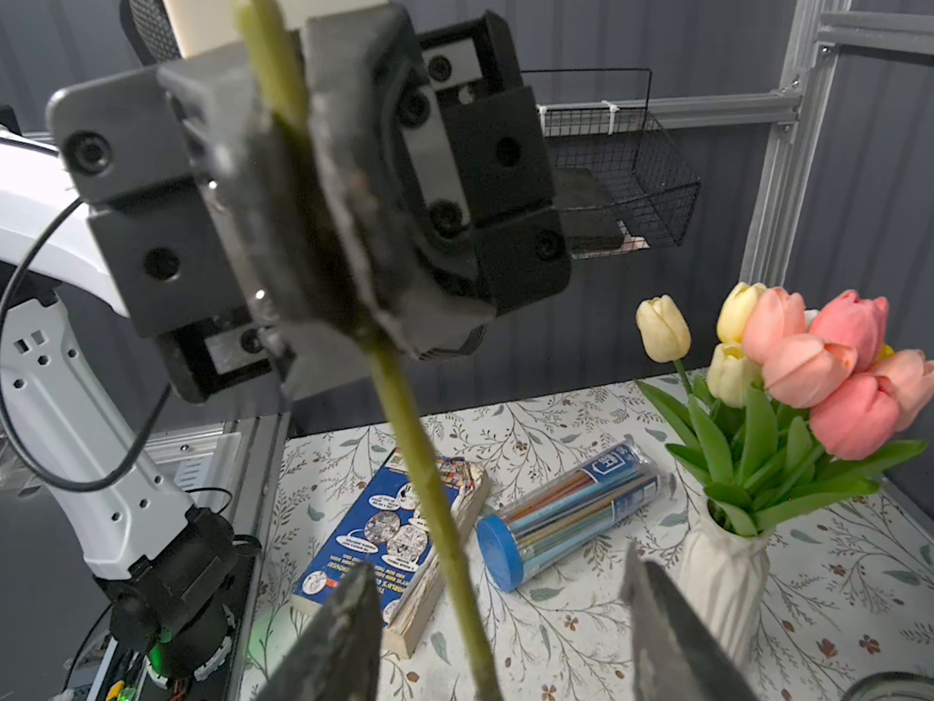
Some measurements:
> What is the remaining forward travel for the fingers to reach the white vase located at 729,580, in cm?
about 19.3 cm
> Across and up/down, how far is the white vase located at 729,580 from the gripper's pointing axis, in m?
0.155 m right and 0.258 m down
